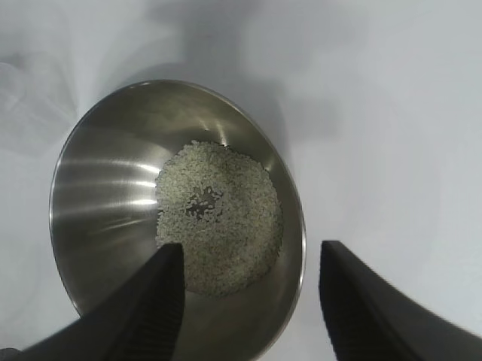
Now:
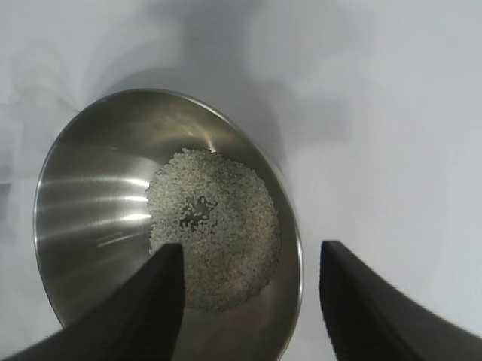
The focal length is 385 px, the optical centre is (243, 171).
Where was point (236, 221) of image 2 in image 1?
[241, 211]
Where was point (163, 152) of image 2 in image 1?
[174, 141]
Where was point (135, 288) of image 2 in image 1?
on the gripper
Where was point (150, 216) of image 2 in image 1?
[158, 203]
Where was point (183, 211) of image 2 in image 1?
[190, 200]
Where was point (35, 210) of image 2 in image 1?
[53, 187]
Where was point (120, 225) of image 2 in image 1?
[130, 209]
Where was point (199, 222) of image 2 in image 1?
[205, 211]
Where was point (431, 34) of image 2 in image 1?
[432, 41]
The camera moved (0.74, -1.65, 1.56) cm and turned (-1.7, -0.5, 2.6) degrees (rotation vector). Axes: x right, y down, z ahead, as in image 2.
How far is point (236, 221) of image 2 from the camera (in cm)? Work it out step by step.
Same point in image 1: (241, 211)
Lens distortion: small
Without the rotation = (241, 211) rotated by (1.7, 0.5, -2.6) degrees = (246, 199)
Shift in y = 199 − 221 = -22 px
Pixels from centre = 199 − 171 = 28 px
Depth = (focal length × move down − pixels from centre × move ahead) / shift = (385 × (-1.65) − 28 × 1.56) / (-22) = (-635.25 − 43.68) / (-22) = -678.93 / (-22) = 30.9 cm
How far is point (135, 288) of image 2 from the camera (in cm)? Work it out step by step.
Same point in image 1: it moves with the camera, so can't triangulate
Depth by eye ≈ 9.0 cm
